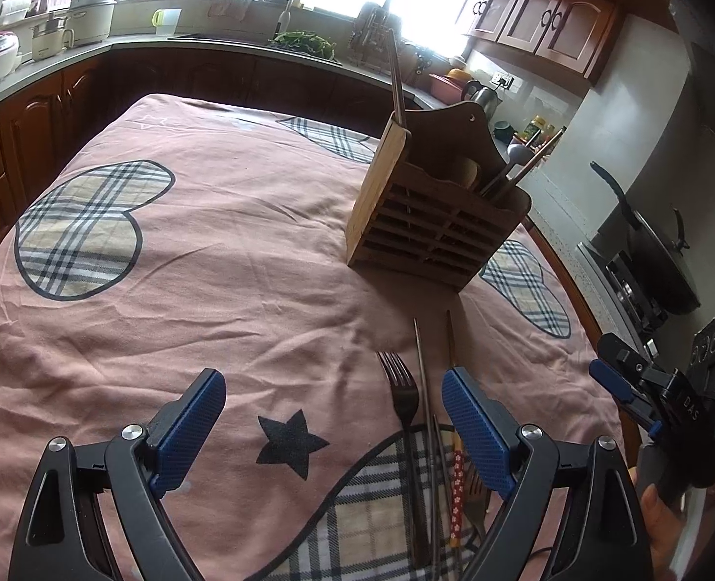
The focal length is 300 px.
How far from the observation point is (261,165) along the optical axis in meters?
0.353

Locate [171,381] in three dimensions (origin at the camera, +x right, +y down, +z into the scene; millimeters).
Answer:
(-113, 57, 155)

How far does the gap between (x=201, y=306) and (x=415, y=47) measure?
182.8cm

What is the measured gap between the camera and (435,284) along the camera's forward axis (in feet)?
1.081

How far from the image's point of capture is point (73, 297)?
0.150 meters

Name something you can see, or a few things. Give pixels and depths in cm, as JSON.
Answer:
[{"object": "wooden caddy", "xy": [436, 212], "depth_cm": 25.6}, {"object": "thin metal chopstick", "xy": [422, 368], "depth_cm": 24.2}, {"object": "pink cloth", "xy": [228, 270], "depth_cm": 22.9}, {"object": "dark fork", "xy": [402, 398], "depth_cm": 21.9}]

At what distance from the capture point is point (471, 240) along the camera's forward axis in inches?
11.16

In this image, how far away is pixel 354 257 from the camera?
0.956 feet

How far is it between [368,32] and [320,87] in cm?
54.0

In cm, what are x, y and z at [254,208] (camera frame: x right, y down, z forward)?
(-10.6, -8.5, 29.1)

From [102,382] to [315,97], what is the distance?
4.424 feet

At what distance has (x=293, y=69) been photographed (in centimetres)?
100.6

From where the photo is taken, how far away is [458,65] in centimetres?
153.3

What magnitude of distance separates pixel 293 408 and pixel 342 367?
0.051 m

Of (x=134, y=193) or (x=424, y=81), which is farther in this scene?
(x=424, y=81)

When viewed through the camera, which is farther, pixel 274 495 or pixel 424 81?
pixel 424 81

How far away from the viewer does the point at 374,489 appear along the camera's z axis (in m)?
0.168

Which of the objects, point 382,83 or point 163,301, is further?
point 382,83
